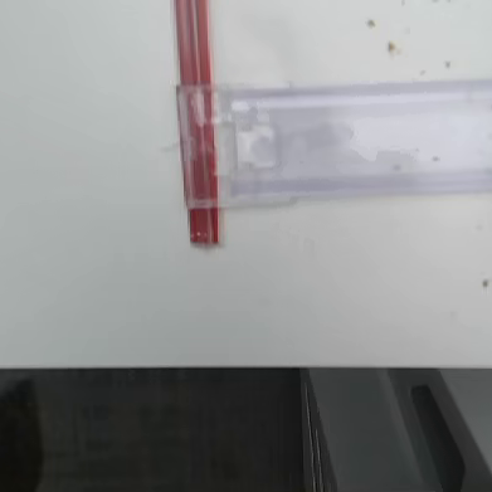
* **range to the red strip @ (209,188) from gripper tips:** 4.3 in
